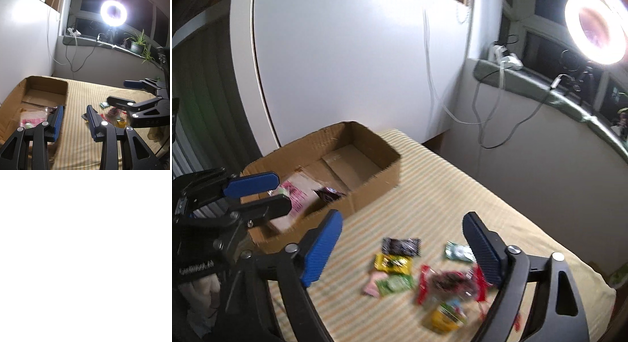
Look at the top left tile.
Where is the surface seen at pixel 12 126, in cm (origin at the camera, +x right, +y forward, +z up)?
(-20.0, 15.3, -11.9)

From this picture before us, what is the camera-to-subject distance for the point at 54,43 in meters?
0.561

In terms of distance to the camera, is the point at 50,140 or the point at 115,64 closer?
the point at 50,140

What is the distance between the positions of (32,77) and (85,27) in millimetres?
1356

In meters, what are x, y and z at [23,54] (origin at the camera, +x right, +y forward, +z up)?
(-0.216, 0.232, 0.111)

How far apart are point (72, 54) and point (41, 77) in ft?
1.486

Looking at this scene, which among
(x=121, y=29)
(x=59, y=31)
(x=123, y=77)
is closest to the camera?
(x=59, y=31)

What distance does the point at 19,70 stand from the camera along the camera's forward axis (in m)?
0.226

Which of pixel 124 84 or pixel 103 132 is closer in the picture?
pixel 103 132

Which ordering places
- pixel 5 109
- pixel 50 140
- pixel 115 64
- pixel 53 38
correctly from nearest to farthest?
pixel 50 140
pixel 5 109
pixel 53 38
pixel 115 64

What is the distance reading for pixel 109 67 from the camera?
746mm

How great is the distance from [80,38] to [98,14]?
92.0 cm

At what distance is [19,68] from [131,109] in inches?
12.90

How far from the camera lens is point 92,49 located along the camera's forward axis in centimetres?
65.8

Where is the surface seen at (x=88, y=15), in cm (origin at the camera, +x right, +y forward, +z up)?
(9.8, 103.4, 111.5)

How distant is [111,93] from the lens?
401mm

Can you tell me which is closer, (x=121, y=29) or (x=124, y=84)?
(x=124, y=84)

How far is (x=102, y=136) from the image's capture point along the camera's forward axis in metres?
0.064

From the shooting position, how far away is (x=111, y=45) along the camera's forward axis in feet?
2.139

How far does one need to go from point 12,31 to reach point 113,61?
2.435 ft

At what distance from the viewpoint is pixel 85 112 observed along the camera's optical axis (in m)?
0.280

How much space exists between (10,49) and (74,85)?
0.995 feet

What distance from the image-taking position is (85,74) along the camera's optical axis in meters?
0.782
